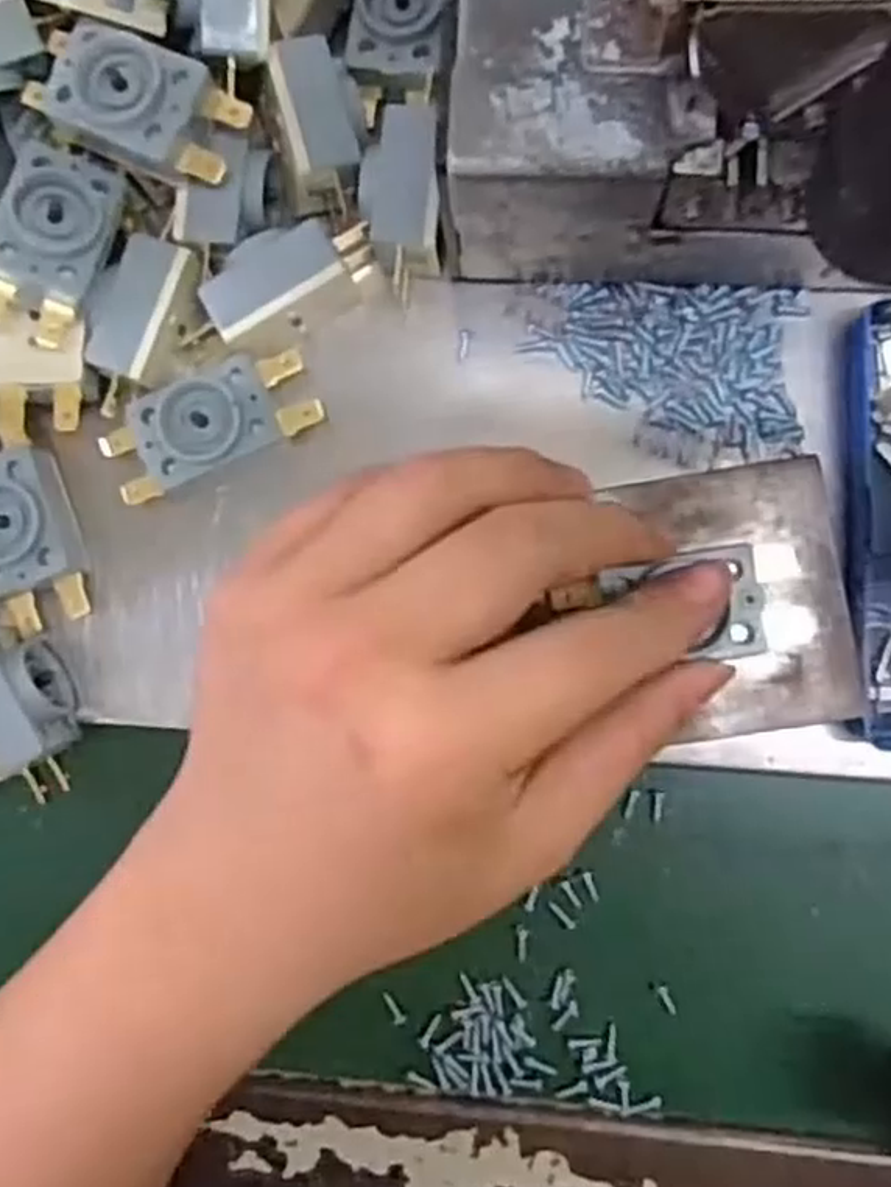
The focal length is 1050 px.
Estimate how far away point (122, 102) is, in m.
0.256
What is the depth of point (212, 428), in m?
0.274
